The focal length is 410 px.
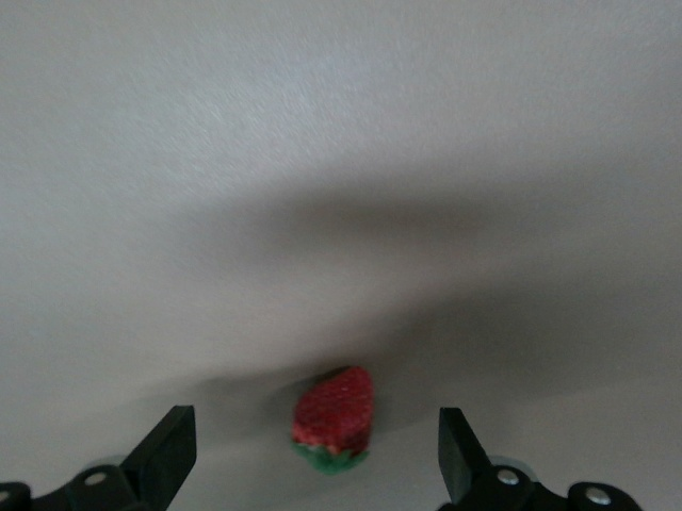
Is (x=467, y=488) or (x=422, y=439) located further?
(x=422, y=439)

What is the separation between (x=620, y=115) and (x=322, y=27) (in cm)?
10.9

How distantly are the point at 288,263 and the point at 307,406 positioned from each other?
54 mm

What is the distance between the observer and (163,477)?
12.4 cm

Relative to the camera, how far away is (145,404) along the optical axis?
6.66 inches

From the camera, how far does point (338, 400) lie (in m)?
0.15

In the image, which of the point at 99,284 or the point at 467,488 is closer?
the point at 467,488

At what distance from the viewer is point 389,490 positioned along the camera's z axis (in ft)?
0.58

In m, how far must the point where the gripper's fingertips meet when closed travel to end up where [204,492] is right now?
0.07

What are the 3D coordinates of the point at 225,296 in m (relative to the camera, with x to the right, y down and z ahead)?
(-0.046, 0.014, 0.159)

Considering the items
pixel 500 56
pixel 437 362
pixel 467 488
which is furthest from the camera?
pixel 437 362

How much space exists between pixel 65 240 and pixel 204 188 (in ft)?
0.19

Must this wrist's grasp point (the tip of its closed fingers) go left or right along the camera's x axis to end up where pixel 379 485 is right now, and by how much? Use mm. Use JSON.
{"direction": "right", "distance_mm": 26}

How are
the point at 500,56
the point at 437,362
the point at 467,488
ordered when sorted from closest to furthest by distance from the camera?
the point at 467,488 < the point at 500,56 < the point at 437,362

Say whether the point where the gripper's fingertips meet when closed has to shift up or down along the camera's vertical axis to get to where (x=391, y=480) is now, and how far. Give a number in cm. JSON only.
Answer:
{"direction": "down", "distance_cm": 3.3}

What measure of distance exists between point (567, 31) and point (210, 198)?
13.7 centimetres

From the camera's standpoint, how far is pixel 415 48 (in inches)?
5.54

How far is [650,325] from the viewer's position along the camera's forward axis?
16.1cm

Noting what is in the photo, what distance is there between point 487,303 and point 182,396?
12.8cm

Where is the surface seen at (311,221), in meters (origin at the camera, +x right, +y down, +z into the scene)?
(-0.012, -0.014, 0.153)

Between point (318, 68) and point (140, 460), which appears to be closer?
point (140, 460)

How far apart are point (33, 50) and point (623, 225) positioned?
220 mm

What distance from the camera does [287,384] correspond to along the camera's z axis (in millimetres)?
167

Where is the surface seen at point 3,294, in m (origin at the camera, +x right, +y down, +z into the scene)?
(-0.133, 0.013, 0.160)

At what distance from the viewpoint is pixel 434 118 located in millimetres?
146

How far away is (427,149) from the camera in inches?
5.82

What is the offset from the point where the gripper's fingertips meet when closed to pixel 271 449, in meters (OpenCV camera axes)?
(-0.021, 0.018, 0.009)
